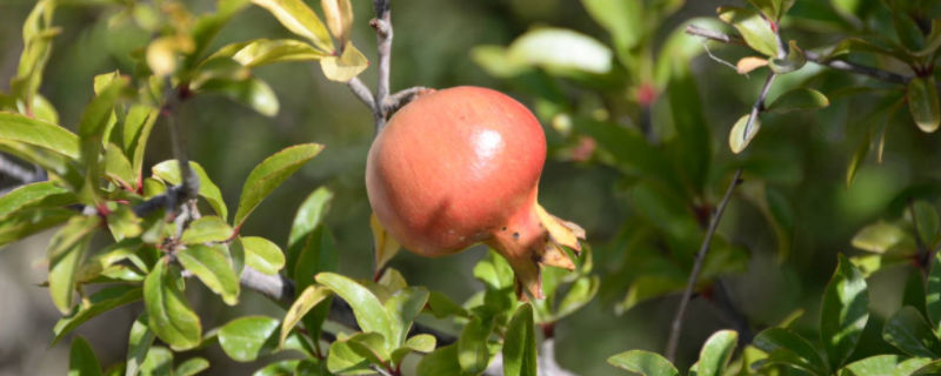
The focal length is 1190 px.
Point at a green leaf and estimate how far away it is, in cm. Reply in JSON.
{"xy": [95, 136], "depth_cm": 42.9}
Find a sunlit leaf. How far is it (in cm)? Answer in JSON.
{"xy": [843, 311], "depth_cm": 50.0}
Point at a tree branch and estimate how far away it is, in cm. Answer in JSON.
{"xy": [808, 53], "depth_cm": 52.0}
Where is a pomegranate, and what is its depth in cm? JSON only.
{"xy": [467, 181], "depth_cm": 46.5}
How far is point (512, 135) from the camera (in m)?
0.472
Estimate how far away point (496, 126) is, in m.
0.470
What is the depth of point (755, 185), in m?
0.649
